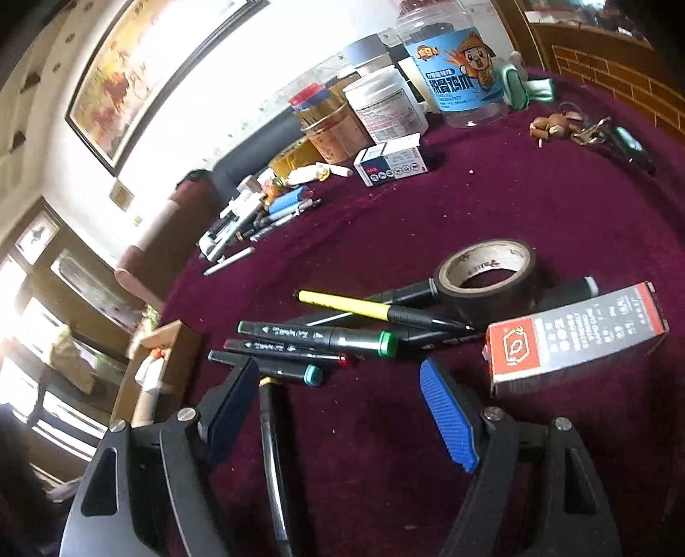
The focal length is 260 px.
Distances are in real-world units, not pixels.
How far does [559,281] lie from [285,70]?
1686 millimetres

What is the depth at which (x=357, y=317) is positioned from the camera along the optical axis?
17.0 cm

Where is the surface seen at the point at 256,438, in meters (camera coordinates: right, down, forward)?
(-0.062, 0.111, 0.166)

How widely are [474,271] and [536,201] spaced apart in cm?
8.7

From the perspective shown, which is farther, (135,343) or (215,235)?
(135,343)

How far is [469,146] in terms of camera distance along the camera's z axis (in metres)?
0.232

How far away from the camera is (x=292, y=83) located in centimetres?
118.8

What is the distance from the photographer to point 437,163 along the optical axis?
245 millimetres

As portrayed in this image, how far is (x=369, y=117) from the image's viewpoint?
291mm

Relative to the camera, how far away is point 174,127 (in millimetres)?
1337

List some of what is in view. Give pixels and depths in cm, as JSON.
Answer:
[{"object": "thin pen", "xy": [272, 454], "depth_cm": 13.5}]

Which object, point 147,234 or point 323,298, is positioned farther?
point 147,234

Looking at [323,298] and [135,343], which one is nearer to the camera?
[323,298]

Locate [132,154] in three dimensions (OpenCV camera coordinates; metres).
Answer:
(-1.691, -1.090, 1.434)

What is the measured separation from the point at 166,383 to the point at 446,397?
0.938ft

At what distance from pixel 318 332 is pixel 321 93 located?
13.33 inches

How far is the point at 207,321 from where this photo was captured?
0.324 meters

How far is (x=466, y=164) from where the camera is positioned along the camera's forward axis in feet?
0.713
